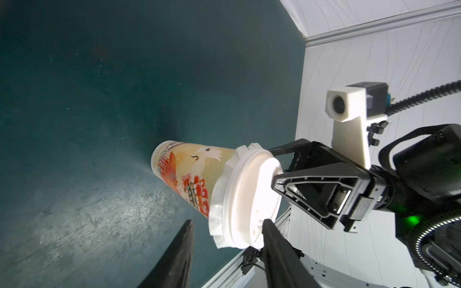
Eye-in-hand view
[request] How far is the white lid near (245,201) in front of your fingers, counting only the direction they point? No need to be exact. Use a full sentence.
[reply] Depth-wise, along the approach, the white lid near (245,201) lies in front of the fingers by 3 centimeters.
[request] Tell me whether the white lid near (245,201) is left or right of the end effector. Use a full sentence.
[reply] The side of the gripper that the white lid near (245,201) is on is the right.
